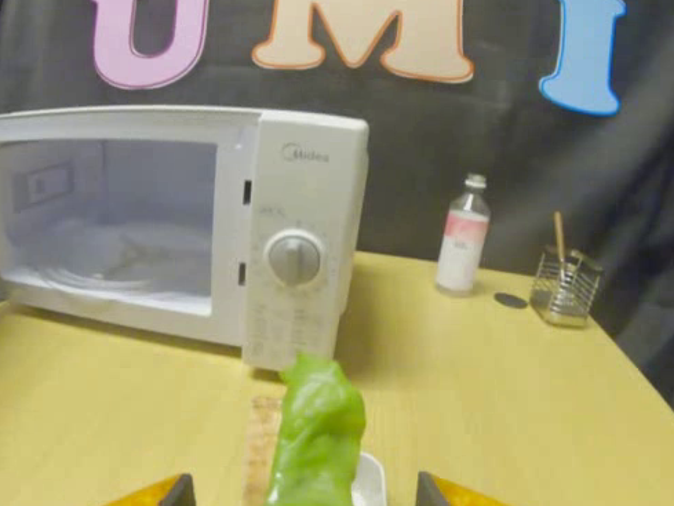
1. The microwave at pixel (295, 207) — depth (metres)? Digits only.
0.340
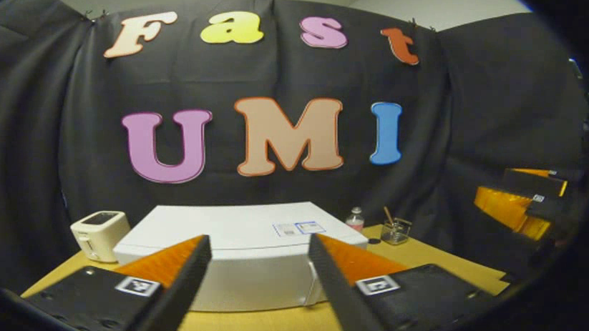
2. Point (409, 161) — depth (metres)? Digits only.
0.702
